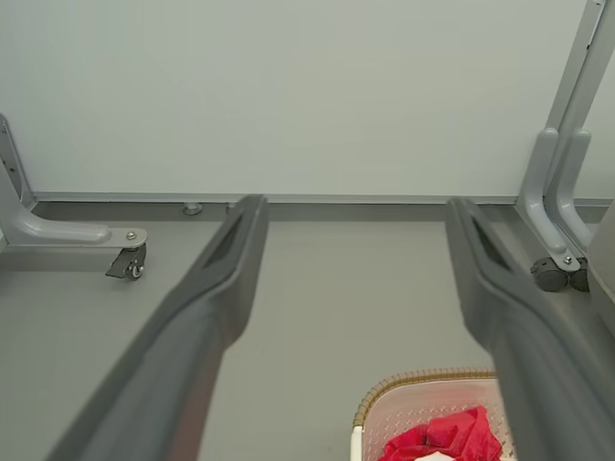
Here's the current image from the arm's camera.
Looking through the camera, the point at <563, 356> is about 0.070 metres away.
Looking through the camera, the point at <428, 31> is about 0.726 metres away.
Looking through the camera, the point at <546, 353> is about 0.071 metres away.
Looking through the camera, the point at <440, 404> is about 0.520 metres away.
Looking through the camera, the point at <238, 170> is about 0.873 metres away.
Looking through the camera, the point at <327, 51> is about 0.744 metres away.
